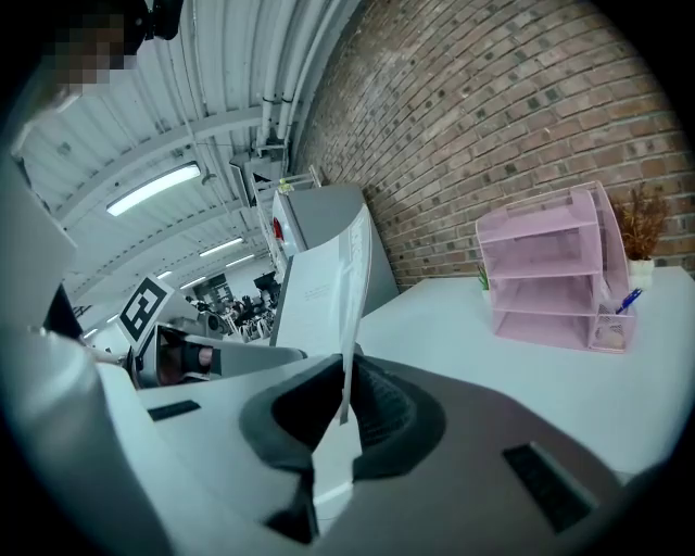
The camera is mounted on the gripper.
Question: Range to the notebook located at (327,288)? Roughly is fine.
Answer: Approx. 16 centimetres

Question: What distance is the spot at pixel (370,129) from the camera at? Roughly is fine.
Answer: Approx. 78 centimetres

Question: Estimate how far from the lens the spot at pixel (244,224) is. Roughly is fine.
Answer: Approx. 342 centimetres

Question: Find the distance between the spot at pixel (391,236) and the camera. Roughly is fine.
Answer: Approx. 105 centimetres

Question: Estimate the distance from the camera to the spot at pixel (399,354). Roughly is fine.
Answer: Approx. 43 centimetres

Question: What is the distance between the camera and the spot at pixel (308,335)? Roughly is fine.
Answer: Approx. 15 centimetres

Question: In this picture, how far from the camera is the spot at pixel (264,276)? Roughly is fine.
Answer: Approx. 440 centimetres

